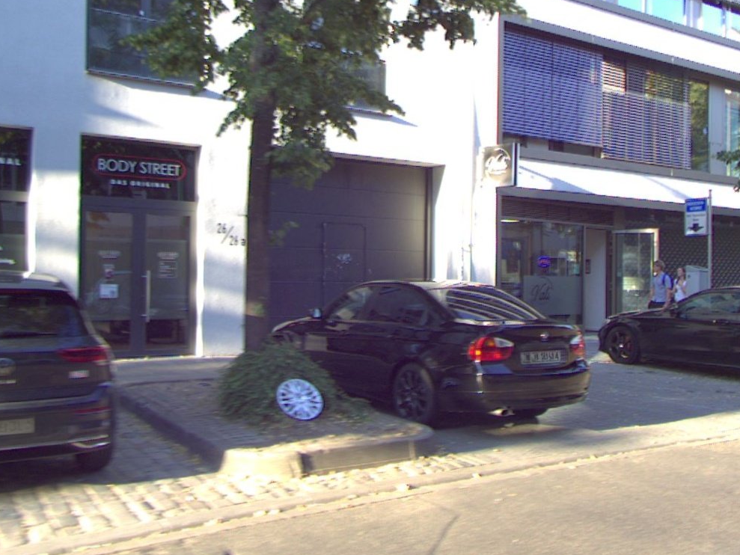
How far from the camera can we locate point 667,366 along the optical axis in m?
12.3

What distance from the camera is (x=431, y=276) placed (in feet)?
50.0

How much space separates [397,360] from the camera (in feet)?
24.4

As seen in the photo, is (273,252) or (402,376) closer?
(402,376)

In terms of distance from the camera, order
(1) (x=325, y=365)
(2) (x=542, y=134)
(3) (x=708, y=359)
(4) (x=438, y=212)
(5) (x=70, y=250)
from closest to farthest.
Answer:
(1) (x=325, y=365), (5) (x=70, y=250), (3) (x=708, y=359), (4) (x=438, y=212), (2) (x=542, y=134)

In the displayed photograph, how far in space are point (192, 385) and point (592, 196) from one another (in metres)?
11.8

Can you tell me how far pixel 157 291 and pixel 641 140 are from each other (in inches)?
498

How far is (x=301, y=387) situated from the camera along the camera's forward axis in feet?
22.2

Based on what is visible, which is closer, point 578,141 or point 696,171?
point 578,141

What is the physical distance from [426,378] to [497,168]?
8.27 metres

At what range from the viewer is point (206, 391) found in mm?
7831

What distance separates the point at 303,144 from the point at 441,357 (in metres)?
2.36

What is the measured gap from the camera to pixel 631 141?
60.4ft

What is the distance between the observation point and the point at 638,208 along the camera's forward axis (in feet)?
64.9

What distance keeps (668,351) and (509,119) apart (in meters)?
6.13

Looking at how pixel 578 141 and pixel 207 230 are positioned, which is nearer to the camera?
pixel 207 230

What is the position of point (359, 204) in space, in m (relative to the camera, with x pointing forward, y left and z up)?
(14.44, 0.22, 1.38)

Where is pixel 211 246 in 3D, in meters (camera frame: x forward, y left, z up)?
(12.24, 2.67, 0.50)

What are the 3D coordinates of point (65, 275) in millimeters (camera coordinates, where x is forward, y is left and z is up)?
(10902, 4607, 24)

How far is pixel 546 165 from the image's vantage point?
650 inches

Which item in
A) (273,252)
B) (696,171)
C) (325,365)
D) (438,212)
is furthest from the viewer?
(696,171)

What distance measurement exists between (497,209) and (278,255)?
5.07 m

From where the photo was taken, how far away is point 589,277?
754 inches
